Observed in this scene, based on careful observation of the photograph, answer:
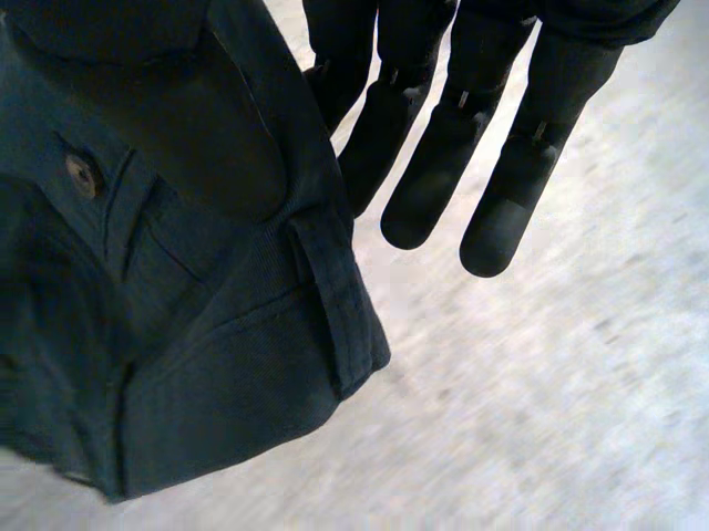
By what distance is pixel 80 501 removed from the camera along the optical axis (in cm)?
45.3

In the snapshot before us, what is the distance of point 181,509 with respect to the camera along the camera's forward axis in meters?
0.46

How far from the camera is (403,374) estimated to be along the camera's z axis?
56.1 centimetres

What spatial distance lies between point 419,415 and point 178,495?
0.29 m

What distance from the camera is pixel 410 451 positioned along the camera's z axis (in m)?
0.54

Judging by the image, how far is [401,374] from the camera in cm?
56.1

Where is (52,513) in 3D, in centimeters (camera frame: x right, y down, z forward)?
(-30.8, 26.1, 44.8)

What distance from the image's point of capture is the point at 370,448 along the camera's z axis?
52.6 cm

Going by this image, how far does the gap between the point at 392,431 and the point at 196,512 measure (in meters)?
0.24

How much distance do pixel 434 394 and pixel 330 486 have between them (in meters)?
0.17

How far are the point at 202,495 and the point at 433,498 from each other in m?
0.27

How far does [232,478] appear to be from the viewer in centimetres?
48.5

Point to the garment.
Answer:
[201,377]

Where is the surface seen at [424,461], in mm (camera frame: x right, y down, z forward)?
(92, 247, 536)

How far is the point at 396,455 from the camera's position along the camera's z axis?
530 mm
